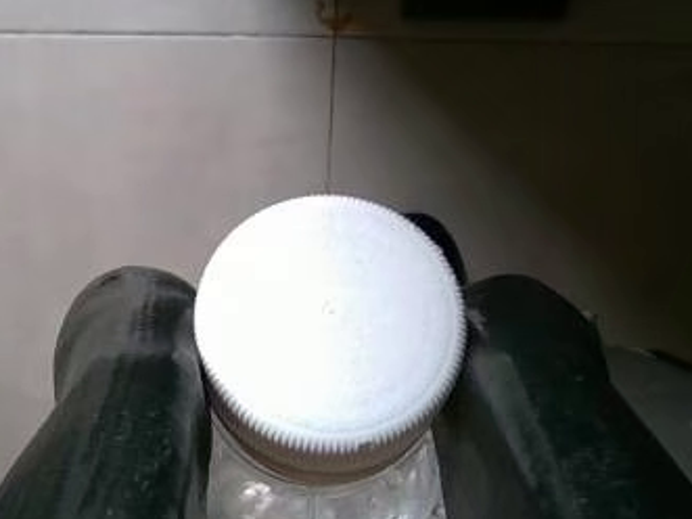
the white cap at [327, 323] camera distance: 84 millimetres.
width (the white cap at [327, 323]): 26 millimetres.
